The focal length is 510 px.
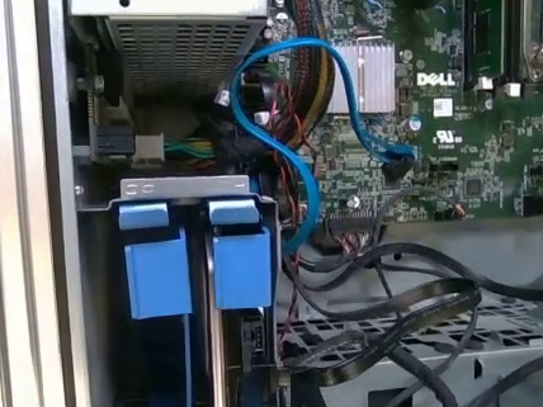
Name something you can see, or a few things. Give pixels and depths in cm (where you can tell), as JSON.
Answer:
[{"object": "looping blue cable", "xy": [308, 185]}, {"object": "disk", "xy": [249, 351], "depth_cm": 18.3}]

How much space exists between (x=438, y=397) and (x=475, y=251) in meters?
0.14

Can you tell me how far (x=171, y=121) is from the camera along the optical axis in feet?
0.98

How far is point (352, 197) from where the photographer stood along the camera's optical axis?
0.33 meters

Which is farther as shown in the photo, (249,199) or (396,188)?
(396,188)

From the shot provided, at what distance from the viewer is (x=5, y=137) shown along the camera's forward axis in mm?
295

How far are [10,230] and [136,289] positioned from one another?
17.1 centimetres

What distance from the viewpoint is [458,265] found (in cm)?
35.6

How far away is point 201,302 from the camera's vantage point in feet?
0.61

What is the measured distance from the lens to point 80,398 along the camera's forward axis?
15.4 centimetres

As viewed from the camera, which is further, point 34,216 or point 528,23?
point 528,23

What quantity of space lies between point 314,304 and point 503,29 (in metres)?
0.20

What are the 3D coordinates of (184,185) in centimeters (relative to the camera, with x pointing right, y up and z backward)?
(-3.0, 0.6, -17.2)

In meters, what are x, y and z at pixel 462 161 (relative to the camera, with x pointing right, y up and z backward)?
(0.127, 0.027, -0.348)

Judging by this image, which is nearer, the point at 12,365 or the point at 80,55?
the point at 80,55

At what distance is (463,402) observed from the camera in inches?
10.27

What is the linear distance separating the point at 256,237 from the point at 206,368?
0.194ft

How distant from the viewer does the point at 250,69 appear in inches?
11.33
